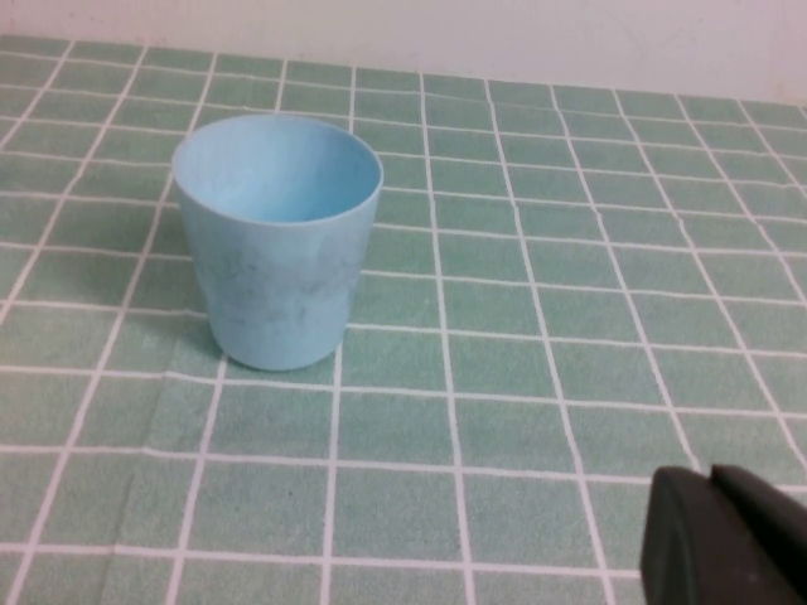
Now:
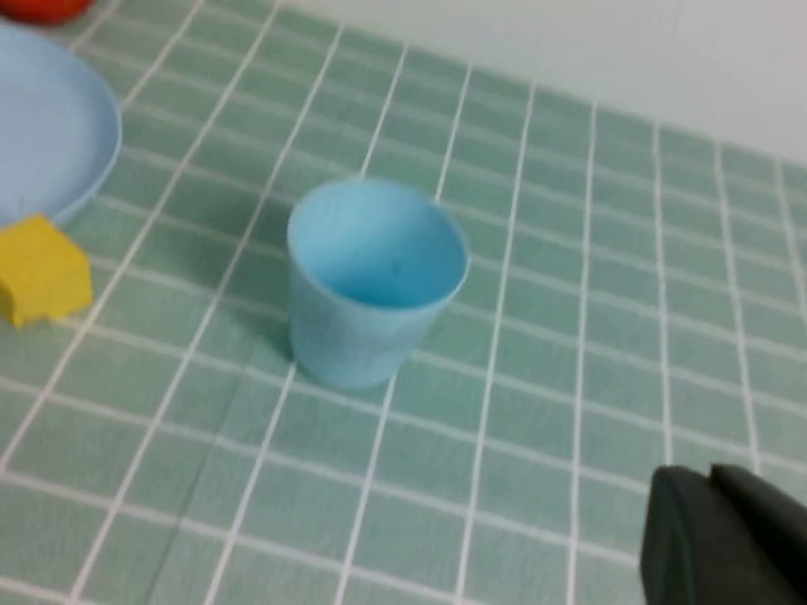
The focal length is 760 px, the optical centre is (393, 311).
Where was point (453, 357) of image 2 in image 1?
[400, 321]
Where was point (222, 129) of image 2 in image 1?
[104, 158]
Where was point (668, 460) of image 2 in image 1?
[657, 375]
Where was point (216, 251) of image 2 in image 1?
[114, 268]
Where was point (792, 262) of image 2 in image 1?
[724, 176]
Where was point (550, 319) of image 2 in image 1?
[495, 268]
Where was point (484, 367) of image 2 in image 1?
[436, 323]
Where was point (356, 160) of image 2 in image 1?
hidden
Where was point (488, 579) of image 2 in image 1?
[494, 533]
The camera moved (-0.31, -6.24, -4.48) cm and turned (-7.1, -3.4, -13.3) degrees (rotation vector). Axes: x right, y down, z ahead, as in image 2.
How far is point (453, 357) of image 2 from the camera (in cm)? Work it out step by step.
Same point in image 1: (400, 321)
Lens distortion: small
Corrected for the turn = (400, 321) rotated by (7.1, 3.4, 13.3) degrees = (453, 234)
Disparity in y = 234 − 357 = -123 px
Pixels from centre = 234 − 311 = -77 px
Depth = (focal length × move down − pixels from centre × move ahead) / disparity = (760 × (-6.24) − (-77) × (-4.48)) / (-123) = (-4742.4 − 344.96) / (-123) = -5087.36 / (-123) = 41.4 cm
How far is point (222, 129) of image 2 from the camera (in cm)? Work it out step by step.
Same point in image 1: (104, 158)
Lens distortion: small
Corrected for the turn = (104, 158) rotated by (7.1, 3.4, 13.3) degrees = (199, 2)
Disparity in y = 2 − 129 = -127 px
Pixels from centre = 2 − 311 = -309 px
Depth = (focal length × move down − pixels from centre × move ahead) / disparity = (760 × (-6.24) − (-309) × (-4.48)) / (-127) = (-4742.4 − 1384.32) / (-127) = -6126.72 / (-127) = 48.2 cm
